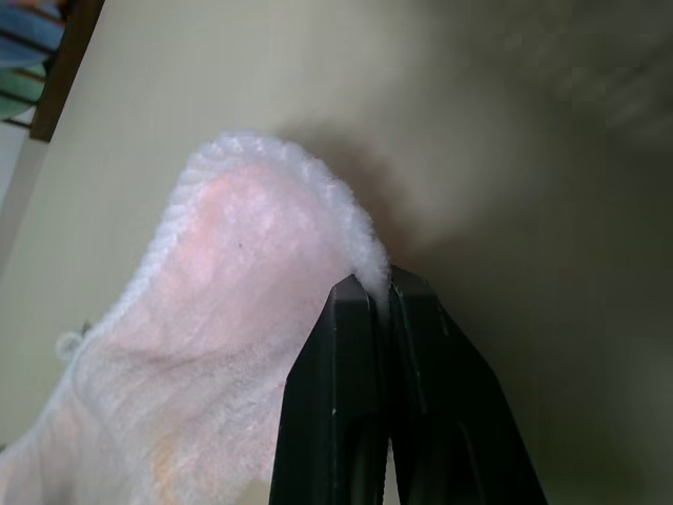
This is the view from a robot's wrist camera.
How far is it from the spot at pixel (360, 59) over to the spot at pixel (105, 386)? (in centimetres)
15.9
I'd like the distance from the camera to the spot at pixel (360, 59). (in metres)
0.113
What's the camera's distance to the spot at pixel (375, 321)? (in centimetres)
7.4
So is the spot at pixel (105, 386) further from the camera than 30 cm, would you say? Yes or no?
No
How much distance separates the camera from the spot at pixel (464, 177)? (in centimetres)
8.9
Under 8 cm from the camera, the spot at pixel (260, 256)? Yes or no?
No
